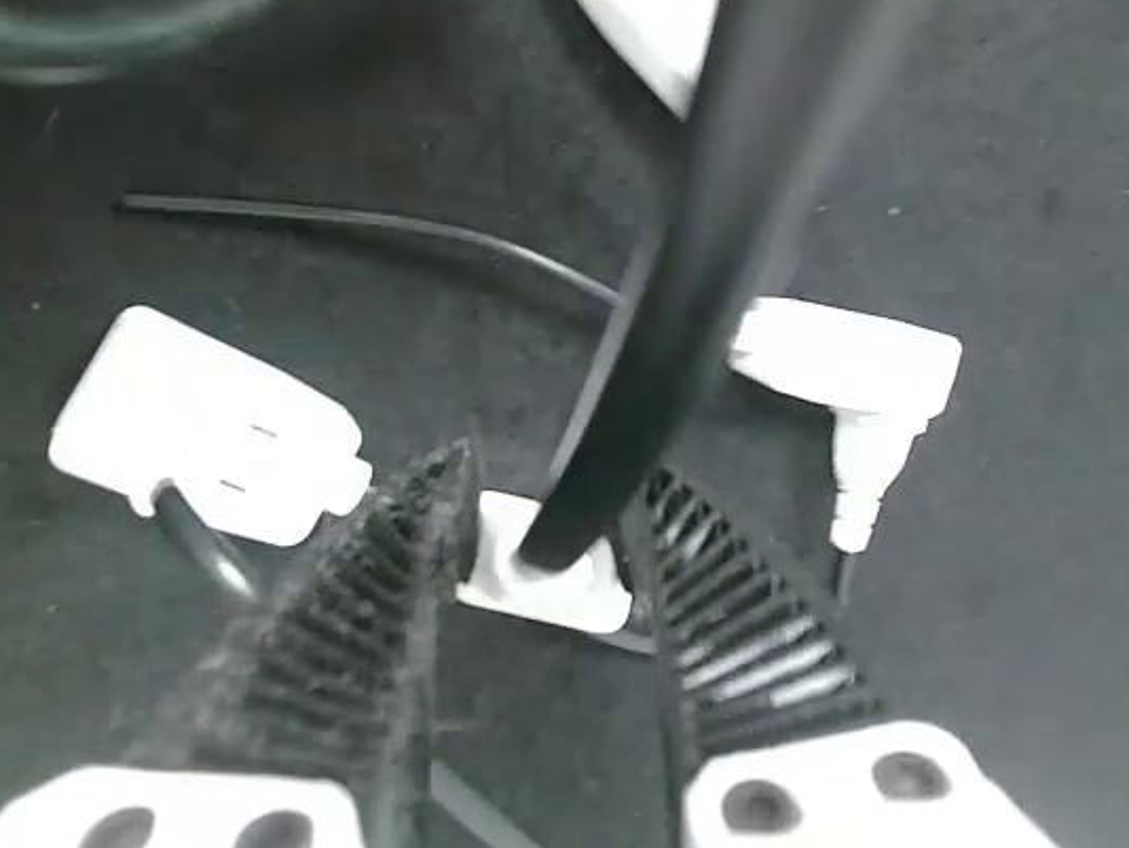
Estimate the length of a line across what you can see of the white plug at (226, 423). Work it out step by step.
True size: about 2.9 cm
Edges: (188, 501), (258, 361)
Size in pixels = sqrt((258 - 188)^2 + (501 - 361)^2) = 157 px
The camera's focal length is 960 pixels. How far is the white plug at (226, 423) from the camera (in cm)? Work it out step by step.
Depth = focal length * true size / size in pixels = 960 * 2.9 / 157 = 17.7 cm
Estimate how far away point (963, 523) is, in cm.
28.8
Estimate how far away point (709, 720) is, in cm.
8.6
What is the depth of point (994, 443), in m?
0.288
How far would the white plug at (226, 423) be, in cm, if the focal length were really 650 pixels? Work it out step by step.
Depth = focal length * true size / size in pixels = 650 * 2.9 / 157 = 12.0 cm
